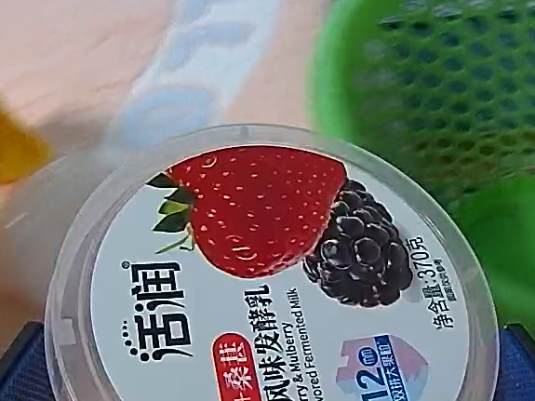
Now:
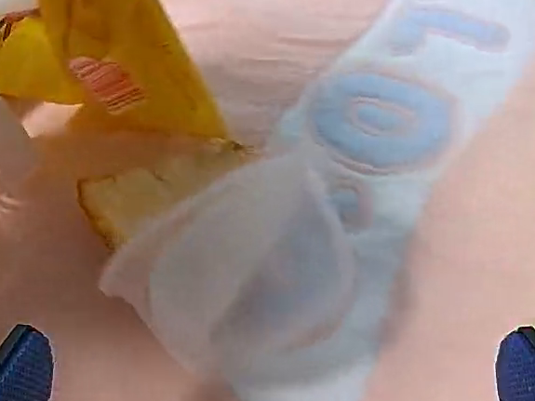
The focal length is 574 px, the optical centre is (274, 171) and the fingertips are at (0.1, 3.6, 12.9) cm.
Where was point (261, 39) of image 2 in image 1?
[82, 93]
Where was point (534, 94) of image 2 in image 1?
[271, 64]
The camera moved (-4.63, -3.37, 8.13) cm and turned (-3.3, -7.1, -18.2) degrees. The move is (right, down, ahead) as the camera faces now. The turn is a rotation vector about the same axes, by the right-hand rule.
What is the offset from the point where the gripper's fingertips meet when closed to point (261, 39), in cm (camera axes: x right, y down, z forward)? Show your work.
Same point in image 1: (82, 93)
Lens distortion: too large to triangulate
Depth by eye ≈ 25.3 cm
Right of the camera = (x − centre x) × depth / focal length = (261 − 274) × 25.3 / 574 = -0.6 cm
Down from the camera = (y − centre y) × depth / focal length = (39 − 171) × 25.3 / 574 = -5.8 cm
Offset = (right, down, depth) − fingertips = (-0.6, -5.8, 25.3) − (0.1, 3.6, 12.9) = (-0.7, -9.4, 12.4) cm
Between the fingers? no
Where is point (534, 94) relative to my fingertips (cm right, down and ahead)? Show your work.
Same point in image 1: (271, 64)
Lens distortion: too large to triangulate
Depth by eye ≈ 20.6 cm
Right of the camera ≈ 10.1 cm
Down from the camera ≈ -3.0 cm
Offset = (right, down, depth) − fingertips = (10.1, -3.0, 20.6) − (0.1, 3.6, 12.9) = (10.0, -6.6, 7.7) cm
Between the fingers? no
